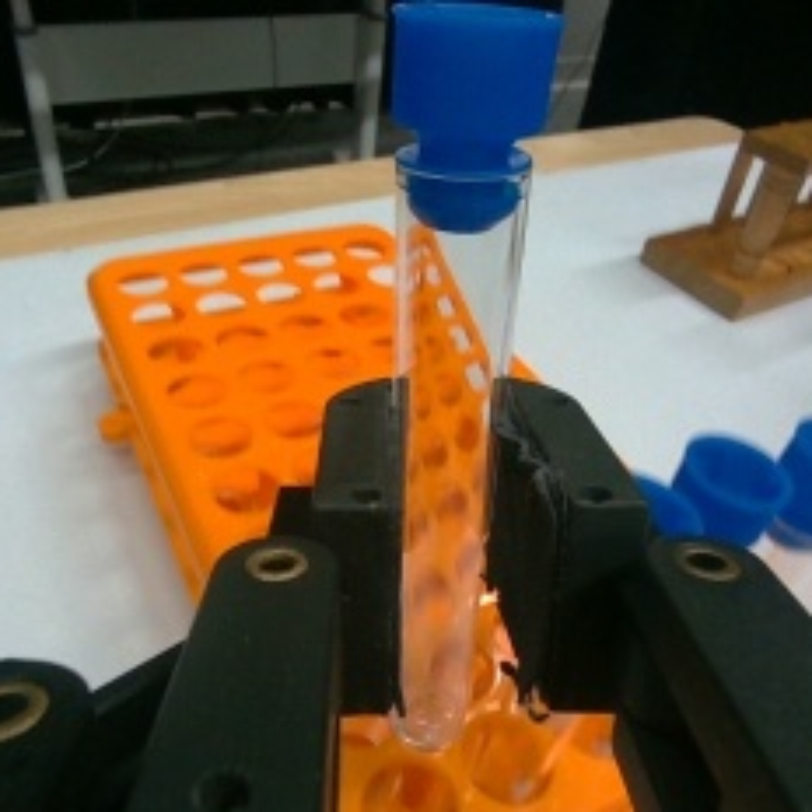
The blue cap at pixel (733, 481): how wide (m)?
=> 0.014 m
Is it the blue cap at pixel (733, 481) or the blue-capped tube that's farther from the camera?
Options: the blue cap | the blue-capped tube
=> the blue cap
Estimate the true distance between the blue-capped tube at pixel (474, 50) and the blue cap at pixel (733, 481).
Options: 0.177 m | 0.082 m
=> 0.082 m
